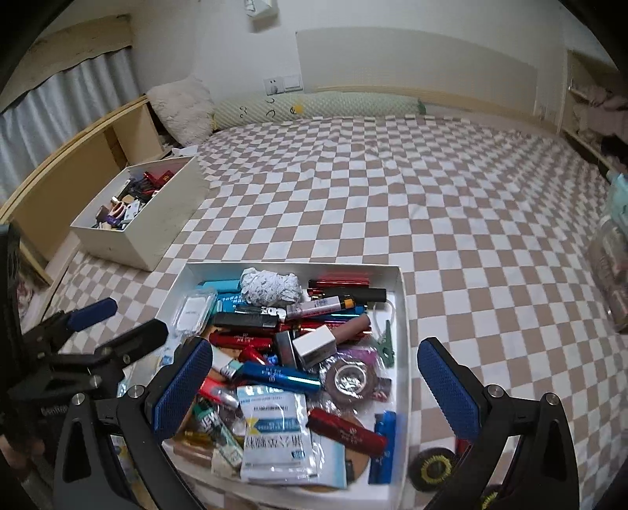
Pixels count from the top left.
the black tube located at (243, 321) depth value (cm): 27.3
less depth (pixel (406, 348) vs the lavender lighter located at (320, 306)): pixel (406, 348)
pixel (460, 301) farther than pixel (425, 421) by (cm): 8.4
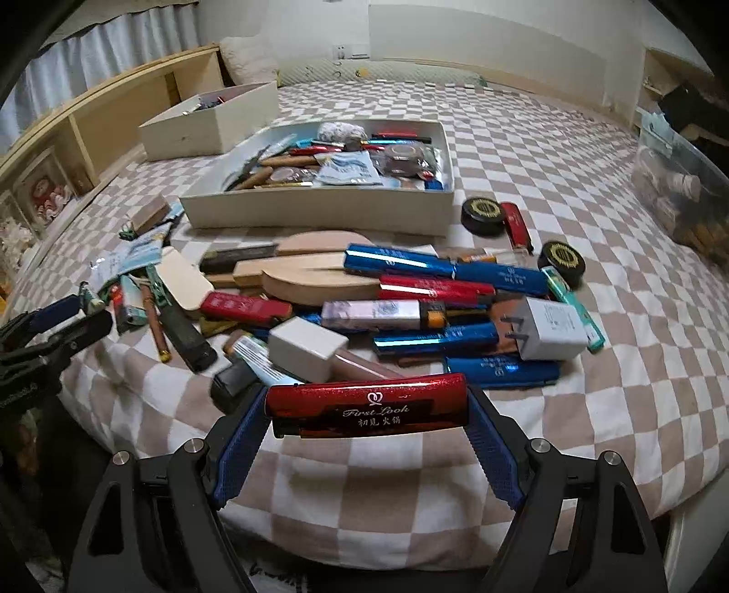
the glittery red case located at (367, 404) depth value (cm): 9.9
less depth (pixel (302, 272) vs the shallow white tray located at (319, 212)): pixel (302, 272)
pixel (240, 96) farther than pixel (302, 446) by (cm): 29.1
